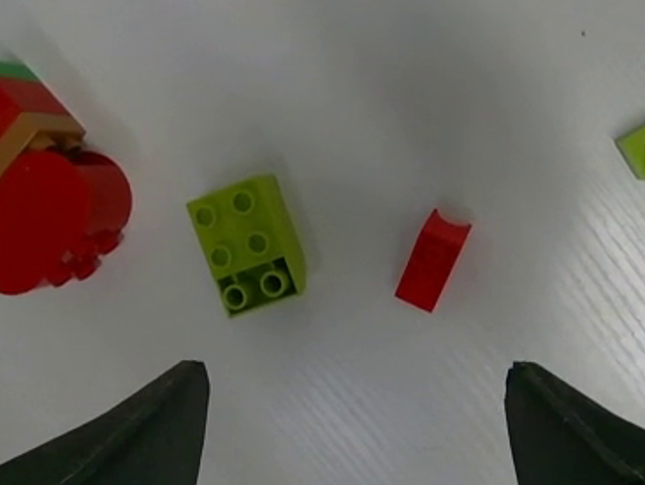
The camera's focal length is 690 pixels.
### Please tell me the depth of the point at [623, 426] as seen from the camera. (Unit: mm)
Approximately 100mm

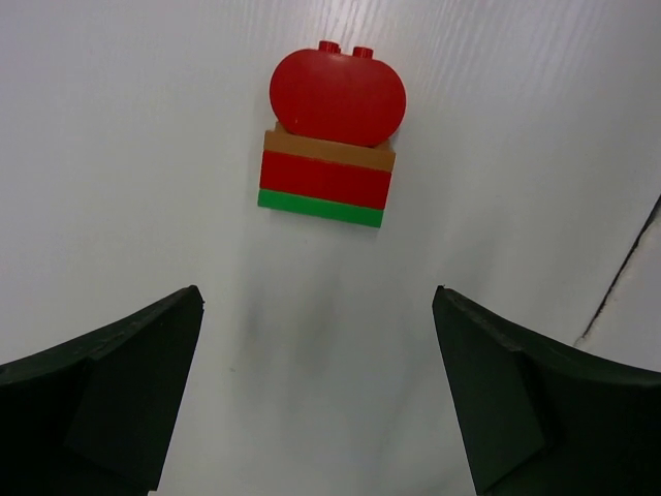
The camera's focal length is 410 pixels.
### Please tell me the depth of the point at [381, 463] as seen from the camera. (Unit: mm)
Approximately 295mm

